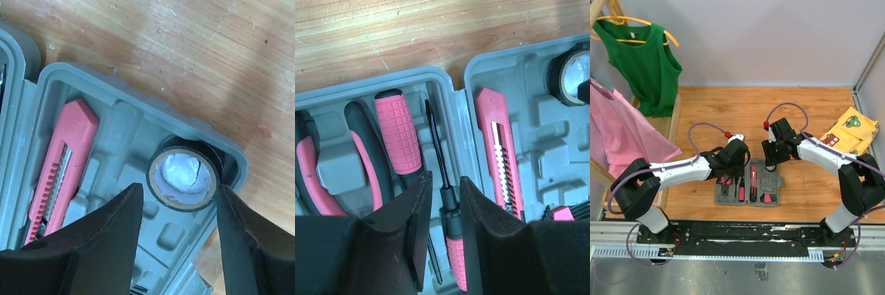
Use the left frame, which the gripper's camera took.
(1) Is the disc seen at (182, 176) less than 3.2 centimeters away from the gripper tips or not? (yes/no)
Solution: Yes
